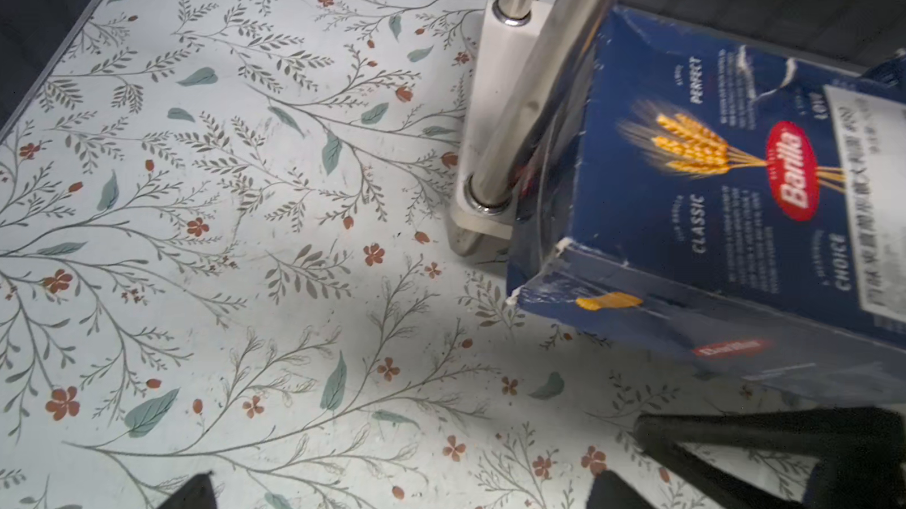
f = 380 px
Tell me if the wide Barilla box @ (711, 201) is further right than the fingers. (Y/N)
Y.

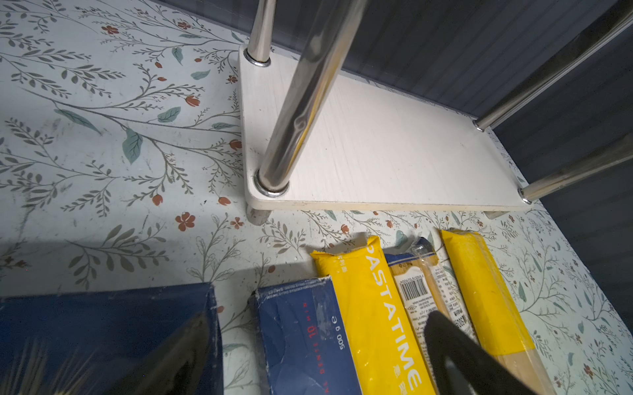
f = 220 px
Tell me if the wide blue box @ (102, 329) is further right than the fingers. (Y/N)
N.

